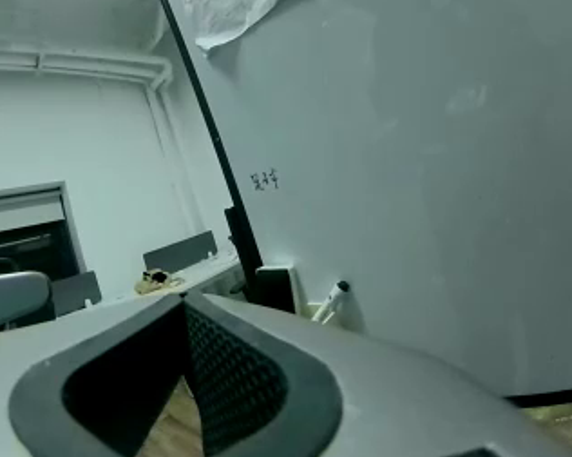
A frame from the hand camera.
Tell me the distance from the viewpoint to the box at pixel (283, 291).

42.9 centimetres.

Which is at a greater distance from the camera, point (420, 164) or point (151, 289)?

Point (151, 289).

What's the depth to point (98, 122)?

200.4 centimetres.

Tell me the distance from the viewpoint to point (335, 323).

38.4 centimetres.

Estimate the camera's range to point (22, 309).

10.0 centimetres.

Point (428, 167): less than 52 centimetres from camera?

Yep.

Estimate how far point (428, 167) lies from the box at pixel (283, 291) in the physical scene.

25.7 centimetres.

